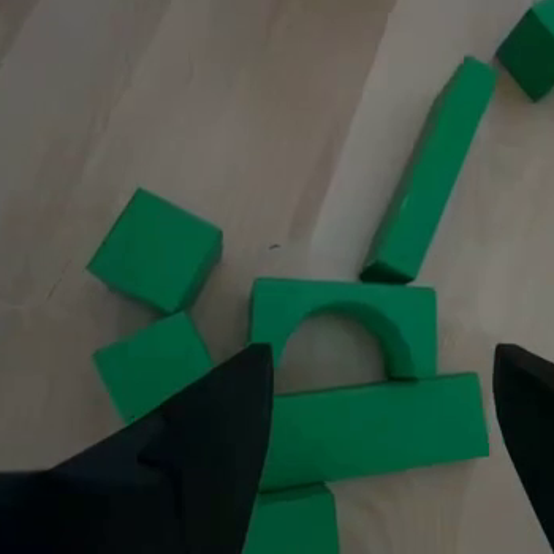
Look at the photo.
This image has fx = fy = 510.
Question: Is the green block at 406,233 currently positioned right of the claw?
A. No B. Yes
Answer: B.

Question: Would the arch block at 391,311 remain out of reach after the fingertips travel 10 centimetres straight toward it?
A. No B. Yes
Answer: A.

